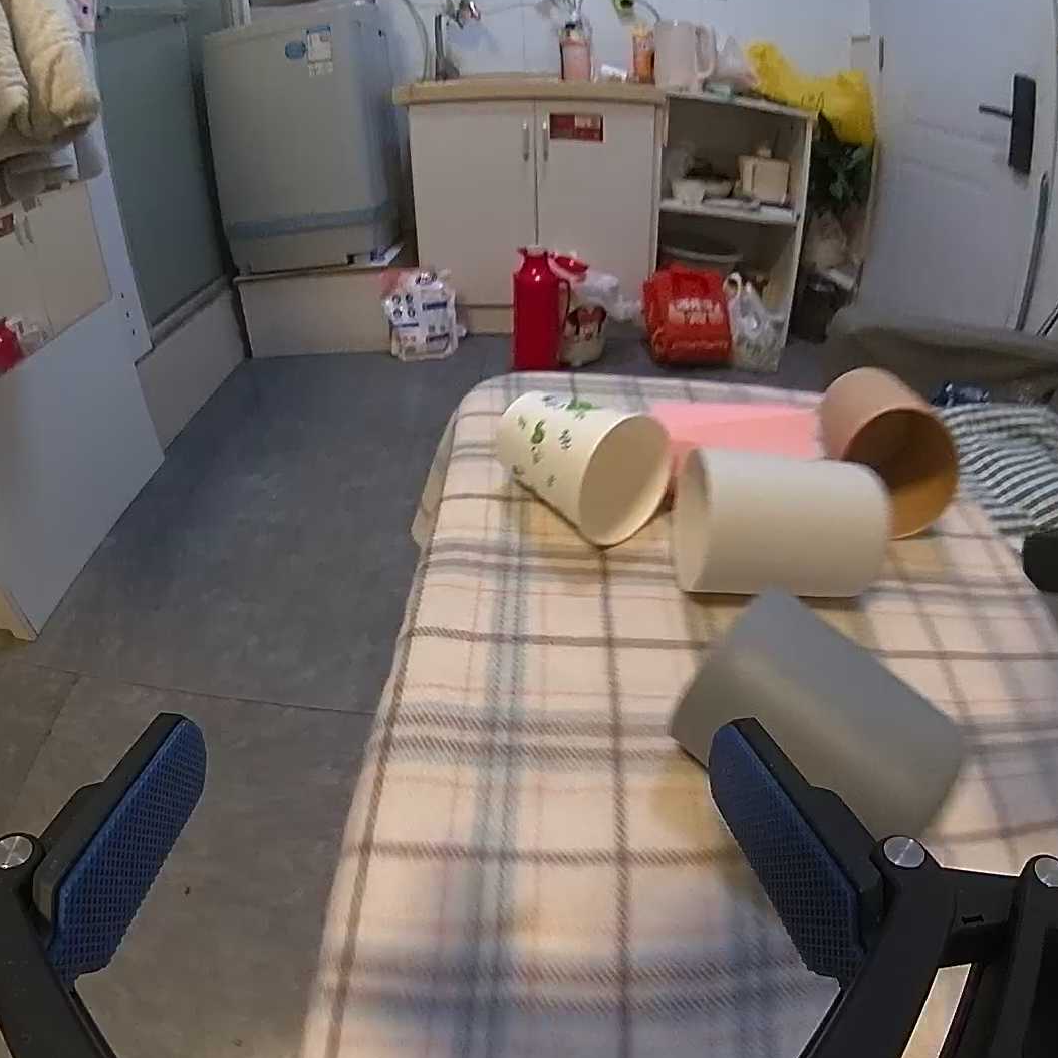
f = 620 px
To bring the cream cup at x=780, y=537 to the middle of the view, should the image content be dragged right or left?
Left
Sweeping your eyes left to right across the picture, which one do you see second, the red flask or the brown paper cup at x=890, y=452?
The brown paper cup
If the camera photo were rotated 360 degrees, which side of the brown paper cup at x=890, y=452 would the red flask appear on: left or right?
Left
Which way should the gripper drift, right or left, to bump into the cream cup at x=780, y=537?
Right
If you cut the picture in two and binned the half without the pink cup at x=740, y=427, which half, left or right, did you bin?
Left
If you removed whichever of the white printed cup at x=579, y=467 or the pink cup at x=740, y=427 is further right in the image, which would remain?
The white printed cup
